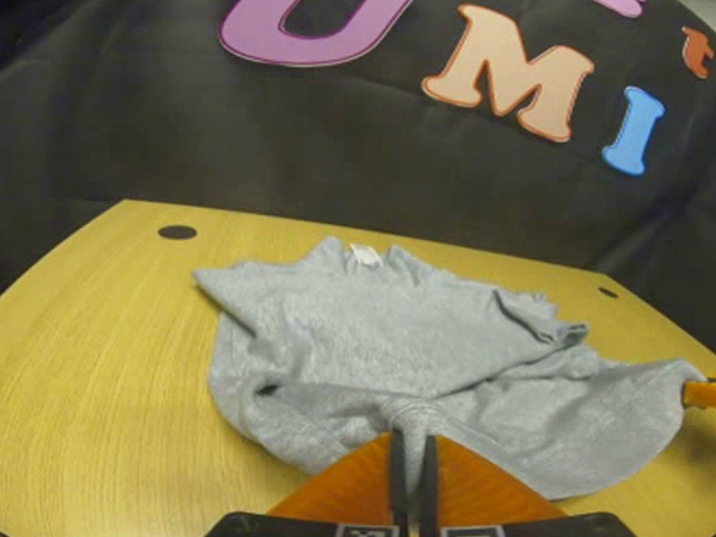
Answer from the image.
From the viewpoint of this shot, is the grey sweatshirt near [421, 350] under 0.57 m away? Yes.
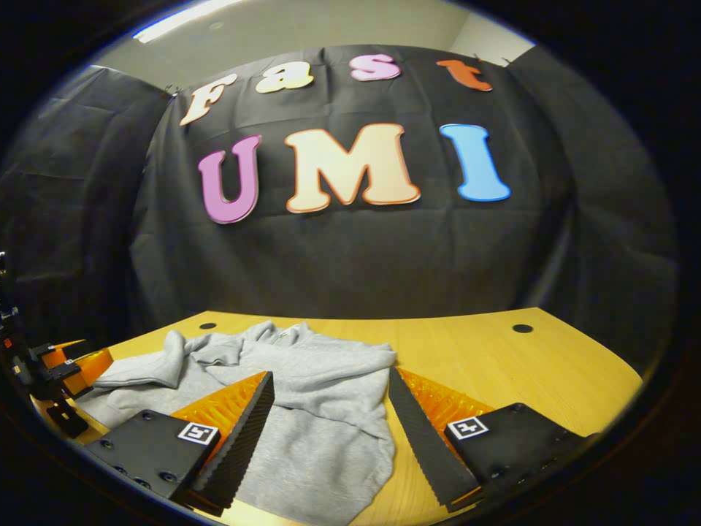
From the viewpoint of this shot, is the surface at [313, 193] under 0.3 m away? No.
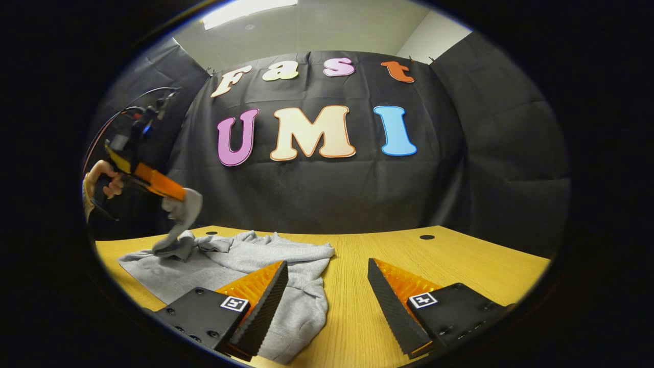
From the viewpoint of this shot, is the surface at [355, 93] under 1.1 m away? Yes.
